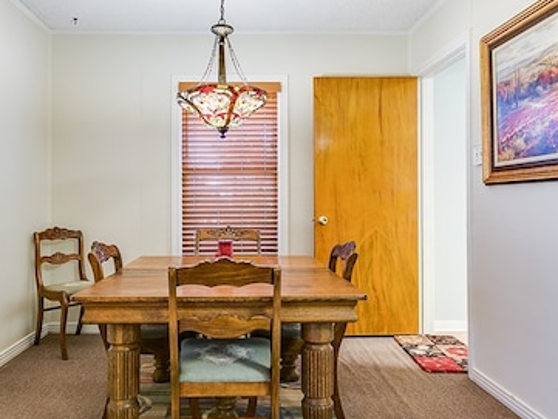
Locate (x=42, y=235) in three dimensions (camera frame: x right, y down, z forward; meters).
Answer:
(-1.89, 0.21, 3.76)

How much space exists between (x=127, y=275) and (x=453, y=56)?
2692 mm

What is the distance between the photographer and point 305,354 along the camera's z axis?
6.85 feet

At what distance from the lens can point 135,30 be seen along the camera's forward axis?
405 centimetres

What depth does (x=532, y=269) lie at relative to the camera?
2.59 m

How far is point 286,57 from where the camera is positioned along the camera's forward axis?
4243mm

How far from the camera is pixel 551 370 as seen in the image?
8.10ft

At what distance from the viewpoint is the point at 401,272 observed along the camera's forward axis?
13.6ft

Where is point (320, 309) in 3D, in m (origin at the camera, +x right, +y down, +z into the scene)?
(0.16, 0.40, 2.01)

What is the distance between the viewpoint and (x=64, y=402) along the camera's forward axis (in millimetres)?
2689

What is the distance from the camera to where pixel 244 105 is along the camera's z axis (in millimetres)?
2554

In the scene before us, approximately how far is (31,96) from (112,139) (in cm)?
72

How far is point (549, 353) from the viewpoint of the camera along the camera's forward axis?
2477 mm

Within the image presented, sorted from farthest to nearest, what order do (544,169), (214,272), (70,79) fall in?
(70,79) → (544,169) → (214,272)

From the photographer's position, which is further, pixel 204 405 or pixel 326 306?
pixel 204 405

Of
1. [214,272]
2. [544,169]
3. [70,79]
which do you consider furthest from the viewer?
[70,79]

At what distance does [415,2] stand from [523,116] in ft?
4.95

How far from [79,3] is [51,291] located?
2142mm

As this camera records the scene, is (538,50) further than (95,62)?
No

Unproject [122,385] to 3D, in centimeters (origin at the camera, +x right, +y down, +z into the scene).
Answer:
(-64, 72, 198)

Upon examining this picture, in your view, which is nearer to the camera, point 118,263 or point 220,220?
point 118,263

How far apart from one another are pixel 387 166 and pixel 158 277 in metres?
2.38

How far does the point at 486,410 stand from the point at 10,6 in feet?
13.2
